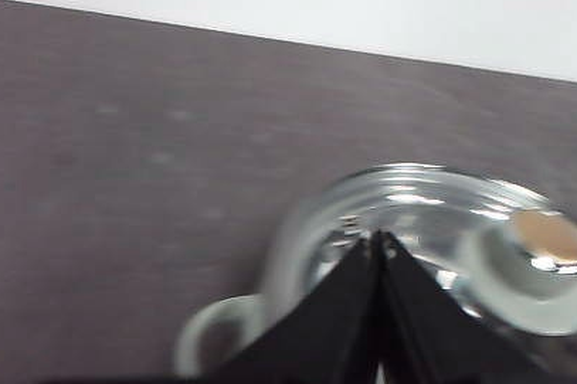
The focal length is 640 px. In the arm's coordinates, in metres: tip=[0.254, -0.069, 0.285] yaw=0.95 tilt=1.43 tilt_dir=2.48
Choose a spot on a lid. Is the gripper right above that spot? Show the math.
Lid: at (481, 265)
Where the gripper would land: below the picture
Gap right in the picture: about 0.082 m
Gap up in the picture: about 0.133 m
Picture right, in the arm's axes = (cos(yaw), sin(yaw)) = (cos(0.95), sin(0.95)) = (0.582, 0.813)
Picture up, in the arm's axes = (-sin(yaw), cos(yaw)) = (-0.813, 0.582)
Move = gap right * picture right + gap up * picture up = 0.082 * (0.582, 0.813) + 0.133 * (-0.813, 0.582) = (-0.060, 0.144) m
New position = tip + move = (0.254, -0.069) + (-0.060, 0.144) = (0.194, 0.075) m
Distance to move = sqrt((-0.060)^2 + 0.144^2) = 0.156 m
Lined up (within 0.02 m)? 0.156 >= 0.02, so no
